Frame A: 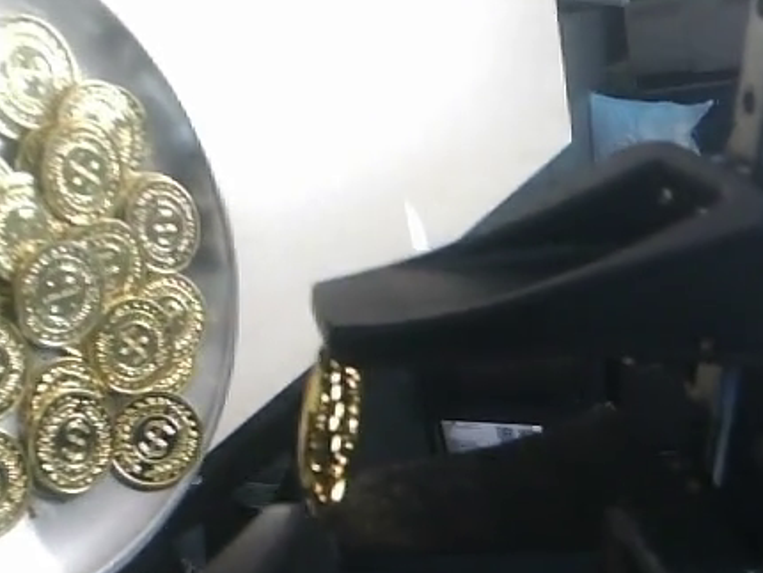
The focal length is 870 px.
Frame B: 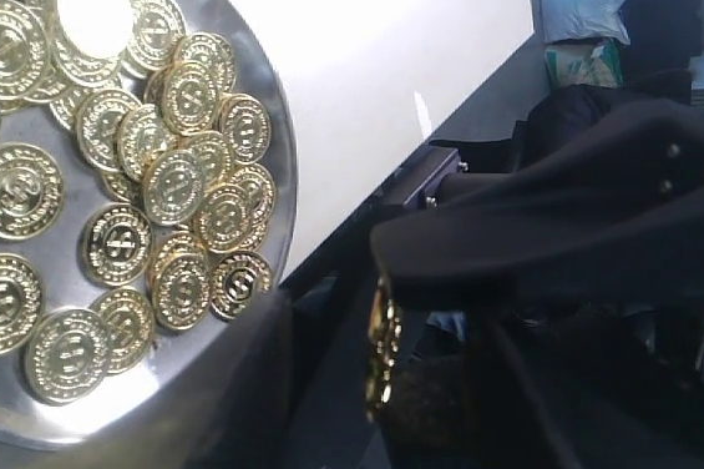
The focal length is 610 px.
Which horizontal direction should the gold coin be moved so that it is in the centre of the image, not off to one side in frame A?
Right
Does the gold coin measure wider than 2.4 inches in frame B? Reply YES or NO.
NO
